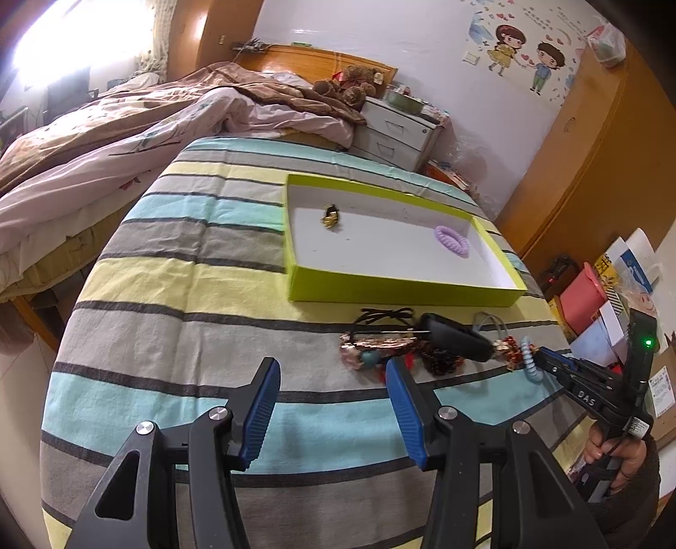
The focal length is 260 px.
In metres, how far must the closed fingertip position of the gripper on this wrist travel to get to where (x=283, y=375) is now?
0.04

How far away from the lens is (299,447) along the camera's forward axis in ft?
0.41

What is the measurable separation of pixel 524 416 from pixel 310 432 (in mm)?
197

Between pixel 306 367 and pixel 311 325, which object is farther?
pixel 311 325

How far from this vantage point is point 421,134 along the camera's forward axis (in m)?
1.06

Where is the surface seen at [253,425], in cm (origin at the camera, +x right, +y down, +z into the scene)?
(-2.7, 4.3, 7.5)

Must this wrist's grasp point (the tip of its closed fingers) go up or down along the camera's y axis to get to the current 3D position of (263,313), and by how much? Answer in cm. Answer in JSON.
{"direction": "up", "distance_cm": 2.2}

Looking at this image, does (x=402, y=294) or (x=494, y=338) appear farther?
(x=494, y=338)

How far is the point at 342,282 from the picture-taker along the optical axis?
181 mm

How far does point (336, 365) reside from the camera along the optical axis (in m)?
0.17

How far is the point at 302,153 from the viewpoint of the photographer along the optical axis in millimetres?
383

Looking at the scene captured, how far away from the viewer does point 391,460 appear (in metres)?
0.13

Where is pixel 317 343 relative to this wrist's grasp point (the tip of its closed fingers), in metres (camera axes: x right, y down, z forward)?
(-0.012, -0.002, 0.043)

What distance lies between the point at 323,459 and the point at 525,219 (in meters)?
1.30

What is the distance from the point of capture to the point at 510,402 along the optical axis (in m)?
0.18

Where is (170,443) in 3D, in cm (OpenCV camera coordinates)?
(-5.4, 4.8, 6.2)

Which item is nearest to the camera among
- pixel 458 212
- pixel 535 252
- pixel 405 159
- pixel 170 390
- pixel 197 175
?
pixel 170 390

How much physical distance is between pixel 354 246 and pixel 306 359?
130mm

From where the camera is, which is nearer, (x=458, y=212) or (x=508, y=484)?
(x=508, y=484)

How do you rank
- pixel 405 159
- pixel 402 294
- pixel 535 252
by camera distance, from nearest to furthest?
pixel 402 294 < pixel 535 252 < pixel 405 159

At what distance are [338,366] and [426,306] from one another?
108 millimetres

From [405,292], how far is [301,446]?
138 mm

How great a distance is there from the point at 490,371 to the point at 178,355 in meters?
0.25

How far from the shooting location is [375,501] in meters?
0.11

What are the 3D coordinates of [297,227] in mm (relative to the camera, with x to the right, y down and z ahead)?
(-37, -66, 246)

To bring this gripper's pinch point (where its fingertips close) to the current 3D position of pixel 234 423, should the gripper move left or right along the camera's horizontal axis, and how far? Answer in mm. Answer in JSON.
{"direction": "left", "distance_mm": 32}

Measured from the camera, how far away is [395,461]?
13.1 cm
